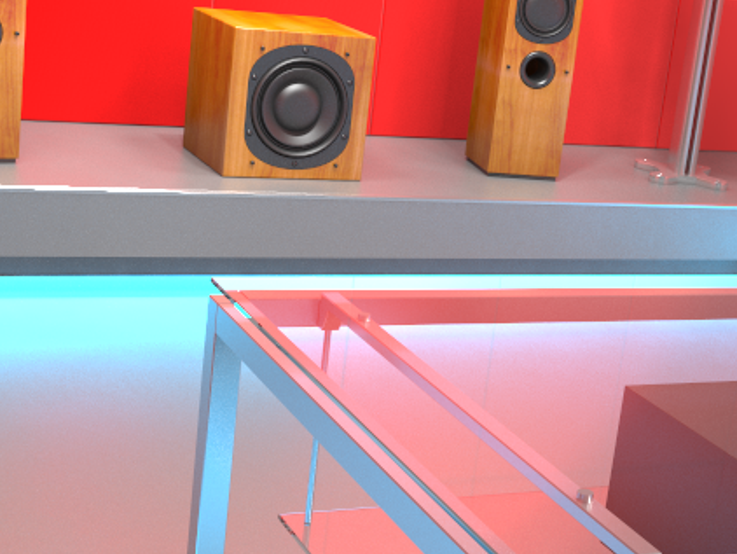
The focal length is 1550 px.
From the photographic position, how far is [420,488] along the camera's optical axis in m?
0.92

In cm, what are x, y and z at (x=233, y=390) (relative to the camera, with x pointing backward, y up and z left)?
(-128, -9, 11)

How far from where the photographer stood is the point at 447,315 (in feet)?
4.05

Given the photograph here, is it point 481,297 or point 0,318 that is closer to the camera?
point 481,297

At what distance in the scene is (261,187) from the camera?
3697 millimetres

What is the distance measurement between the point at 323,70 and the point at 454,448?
2.90m

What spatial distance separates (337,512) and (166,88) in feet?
10.0

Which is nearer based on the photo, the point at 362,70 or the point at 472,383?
the point at 472,383

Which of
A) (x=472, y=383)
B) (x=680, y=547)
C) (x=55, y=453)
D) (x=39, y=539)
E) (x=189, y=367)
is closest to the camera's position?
(x=680, y=547)

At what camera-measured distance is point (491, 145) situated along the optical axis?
4.13 metres

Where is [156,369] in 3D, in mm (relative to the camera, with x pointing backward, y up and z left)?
(-3129, -185, 420)

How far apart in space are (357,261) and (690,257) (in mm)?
912

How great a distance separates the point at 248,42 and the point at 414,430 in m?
2.81

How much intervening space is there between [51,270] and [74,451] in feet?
3.57

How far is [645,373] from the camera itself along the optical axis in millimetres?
1143

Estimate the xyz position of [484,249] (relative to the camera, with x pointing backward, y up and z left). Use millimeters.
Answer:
(-3888, 70, -293)

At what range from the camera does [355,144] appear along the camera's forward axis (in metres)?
3.87

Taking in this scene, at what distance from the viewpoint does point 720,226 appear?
4147 millimetres

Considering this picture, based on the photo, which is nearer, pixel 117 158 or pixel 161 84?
pixel 117 158

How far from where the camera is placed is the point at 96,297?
11.7ft

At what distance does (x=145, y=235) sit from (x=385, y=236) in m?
0.59

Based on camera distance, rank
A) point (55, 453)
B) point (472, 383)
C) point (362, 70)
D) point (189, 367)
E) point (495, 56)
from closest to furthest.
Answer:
point (472, 383)
point (55, 453)
point (189, 367)
point (362, 70)
point (495, 56)

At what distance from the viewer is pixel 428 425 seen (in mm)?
988
